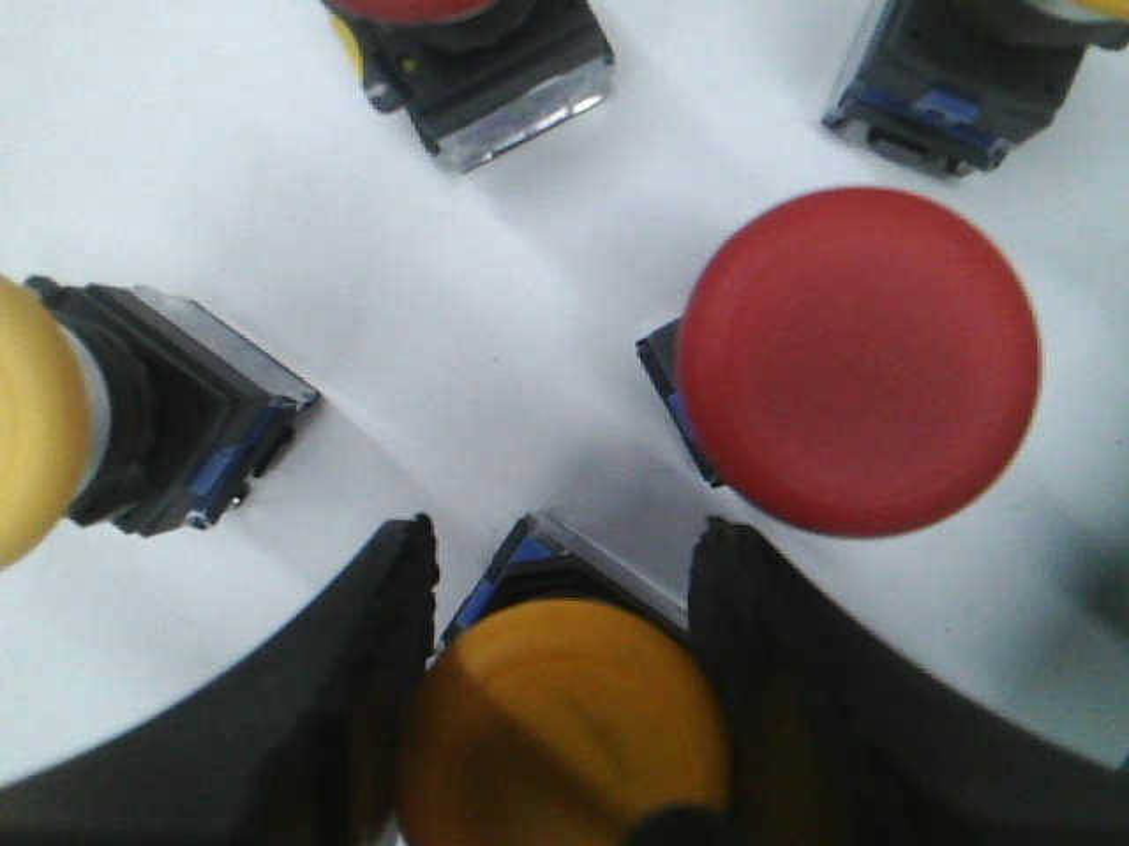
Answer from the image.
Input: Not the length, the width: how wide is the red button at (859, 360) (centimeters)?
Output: 3.9 cm.
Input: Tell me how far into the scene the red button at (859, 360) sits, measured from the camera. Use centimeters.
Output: 9.2 cm.
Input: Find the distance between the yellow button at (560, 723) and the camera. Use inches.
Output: 3.8 in.
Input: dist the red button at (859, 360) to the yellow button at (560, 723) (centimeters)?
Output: 5.2 cm.
